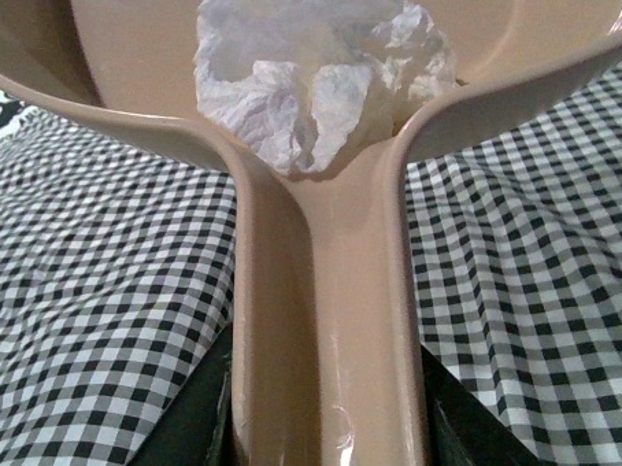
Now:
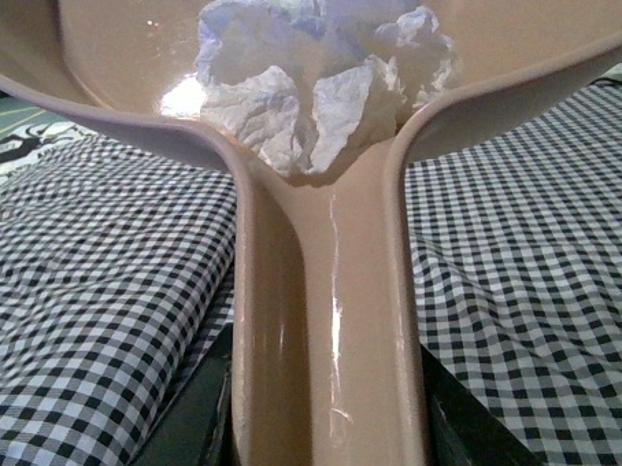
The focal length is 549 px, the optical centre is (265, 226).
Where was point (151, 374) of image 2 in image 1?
hidden
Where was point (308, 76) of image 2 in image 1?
moved
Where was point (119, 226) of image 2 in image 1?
[113, 210]
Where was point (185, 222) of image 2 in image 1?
[192, 195]
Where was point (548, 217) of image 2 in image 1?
out of view
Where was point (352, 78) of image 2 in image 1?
moved
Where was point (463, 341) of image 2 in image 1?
[584, 321]
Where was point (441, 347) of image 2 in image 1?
[554, 331]
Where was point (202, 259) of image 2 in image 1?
[219, 242]
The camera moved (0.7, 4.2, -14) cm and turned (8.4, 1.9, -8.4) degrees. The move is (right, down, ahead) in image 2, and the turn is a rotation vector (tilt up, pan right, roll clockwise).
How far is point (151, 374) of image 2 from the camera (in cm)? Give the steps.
Match in image 1: hidden, so can't triangulate
Estimated depth: about 47.0 cm
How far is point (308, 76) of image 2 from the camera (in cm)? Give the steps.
Match in image 1: it moved, so can't triangulate
Estimated depth: about 12.3 cm
